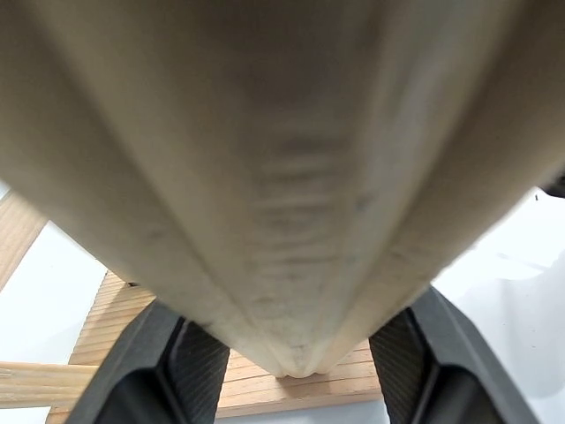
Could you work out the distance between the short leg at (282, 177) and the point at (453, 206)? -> 26 mm
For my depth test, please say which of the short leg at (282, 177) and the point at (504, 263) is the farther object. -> the point at (504, 263)
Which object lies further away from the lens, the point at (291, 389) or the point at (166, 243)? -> the point at (291, 389)
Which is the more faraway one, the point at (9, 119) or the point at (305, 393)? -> the point at (305, 393)
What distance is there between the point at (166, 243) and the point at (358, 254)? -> 33 mm
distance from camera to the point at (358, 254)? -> 47 mm
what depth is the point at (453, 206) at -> 41 mm
